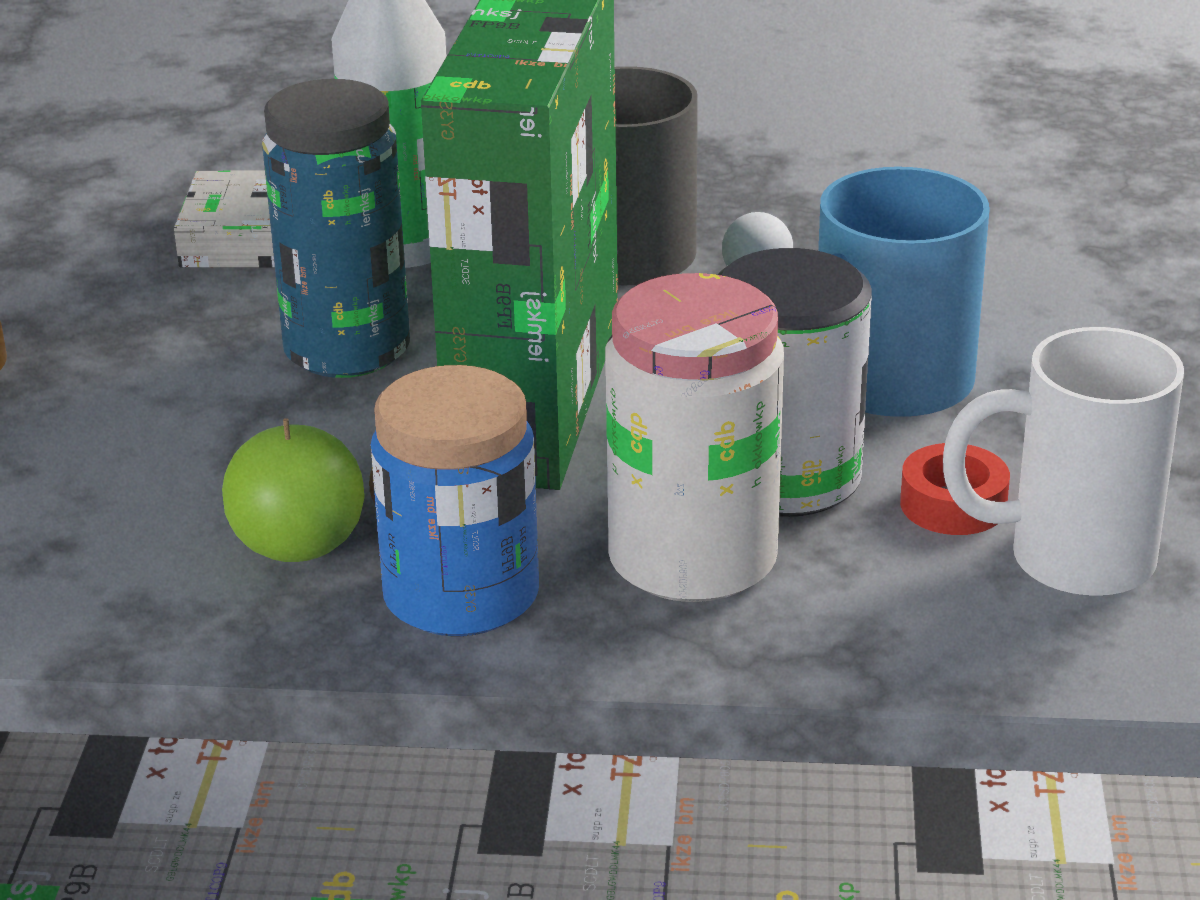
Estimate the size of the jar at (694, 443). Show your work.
Real size ≈ 14.7 cm
Endpoints: (694, 273), (694, 601)
Size in pixels = 601 − 273 = 328 px
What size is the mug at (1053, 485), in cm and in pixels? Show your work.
Real size ≈ 11.6 cm
Endpoints: (1040, 581), (1075, 329)
Size in pixels = √((1075 − 1040)² + (581 − 329)²) = 254 px
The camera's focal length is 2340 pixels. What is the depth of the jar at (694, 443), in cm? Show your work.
Depth = focal length × real size / size in pixels = 2340 × 14.7 / 328 = 104.9 cm
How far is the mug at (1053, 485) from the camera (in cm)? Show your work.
Depth = focal length × real size / size in pixels = 2340 × 11.6 / 254 = 106.9 cm
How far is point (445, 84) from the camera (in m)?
1.049
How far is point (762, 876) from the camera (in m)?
2.090
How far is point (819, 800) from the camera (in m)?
2.173
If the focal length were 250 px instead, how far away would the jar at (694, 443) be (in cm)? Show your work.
Depth = focal length × real size / size in pixels = 250 × 14.7 / 328 = 11.2 cm
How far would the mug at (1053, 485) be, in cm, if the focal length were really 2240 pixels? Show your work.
Depth = focal length × real size / size in pixels = 2240 × 11.6 / 254 = 102.3 cm
